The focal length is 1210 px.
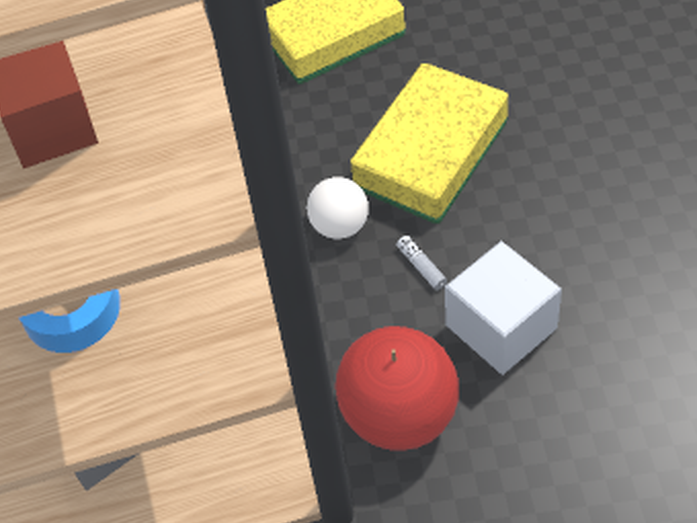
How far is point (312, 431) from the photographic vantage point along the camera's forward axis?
2.099ft

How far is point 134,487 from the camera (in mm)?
759

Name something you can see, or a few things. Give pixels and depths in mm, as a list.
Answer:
- ball [337,208]: 831 mm
- cube [503,306]: 767 mm

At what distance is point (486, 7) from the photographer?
3.216 ft

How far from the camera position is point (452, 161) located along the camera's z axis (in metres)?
0.85

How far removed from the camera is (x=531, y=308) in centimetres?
76.5

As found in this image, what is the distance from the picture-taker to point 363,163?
2.816 feet

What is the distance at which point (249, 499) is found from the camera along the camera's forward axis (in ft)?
2.46

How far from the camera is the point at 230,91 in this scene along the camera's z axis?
422mm
